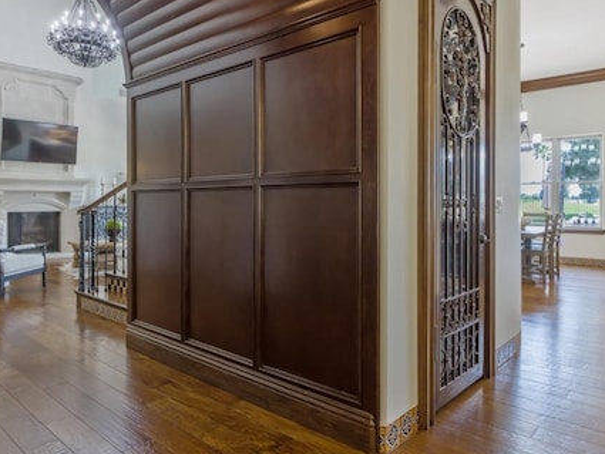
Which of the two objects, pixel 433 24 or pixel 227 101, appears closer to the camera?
pixel 433 24

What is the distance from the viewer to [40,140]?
910 cm

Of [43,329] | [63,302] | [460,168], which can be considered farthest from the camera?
[63,302]

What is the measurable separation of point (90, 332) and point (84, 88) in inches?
299

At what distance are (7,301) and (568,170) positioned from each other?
31.0ft

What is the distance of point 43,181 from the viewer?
9.16m

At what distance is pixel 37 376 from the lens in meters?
3.10

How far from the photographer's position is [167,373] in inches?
125

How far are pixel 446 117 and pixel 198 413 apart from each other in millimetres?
2124

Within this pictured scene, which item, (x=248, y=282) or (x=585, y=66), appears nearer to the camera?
(x=248, y=282)

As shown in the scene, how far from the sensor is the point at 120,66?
10.3 m

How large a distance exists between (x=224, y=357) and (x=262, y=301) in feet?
1.71

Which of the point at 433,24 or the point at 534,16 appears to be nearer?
the point at 433,24

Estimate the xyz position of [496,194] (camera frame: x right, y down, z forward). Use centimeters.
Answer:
(132, -23, 323)

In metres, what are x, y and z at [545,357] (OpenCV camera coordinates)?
(1.80, 0.96, 3.55)

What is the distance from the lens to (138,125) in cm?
365

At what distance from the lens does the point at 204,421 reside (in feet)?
8.16

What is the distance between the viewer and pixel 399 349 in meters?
2.29

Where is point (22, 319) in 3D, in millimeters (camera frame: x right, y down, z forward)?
(-2755, 906, 4585)

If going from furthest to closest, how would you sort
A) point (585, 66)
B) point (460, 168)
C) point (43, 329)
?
point (585, 66)
point (43, 329)
point (460, 168)

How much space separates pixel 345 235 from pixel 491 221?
52.1 inches

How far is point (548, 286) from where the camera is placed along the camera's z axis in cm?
644

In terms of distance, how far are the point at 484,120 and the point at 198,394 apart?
248 centimetres
